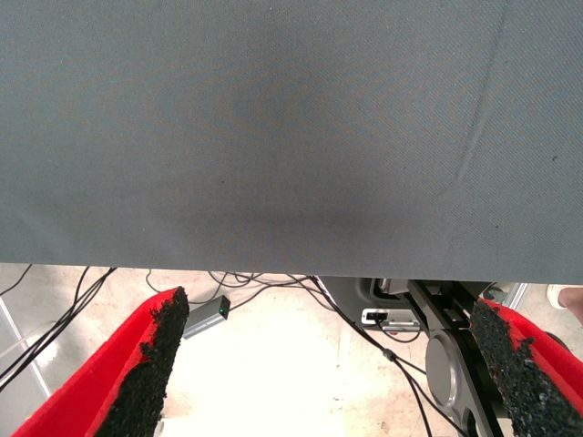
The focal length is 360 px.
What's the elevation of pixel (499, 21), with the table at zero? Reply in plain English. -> It's 0.0 centimetres up.
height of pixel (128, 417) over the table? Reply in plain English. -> Its height is 14.1 centimetres.
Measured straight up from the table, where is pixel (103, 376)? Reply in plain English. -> Its height is 13.6 centimetres.
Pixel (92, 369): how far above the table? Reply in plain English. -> Its height is 13.5 centimetres.
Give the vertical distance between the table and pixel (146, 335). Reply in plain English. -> Its height is 12.5 centimetres.
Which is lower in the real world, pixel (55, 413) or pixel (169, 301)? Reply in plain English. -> It's pixel (169, 301).
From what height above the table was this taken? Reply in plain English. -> The camera is at 17.8 centimetres.
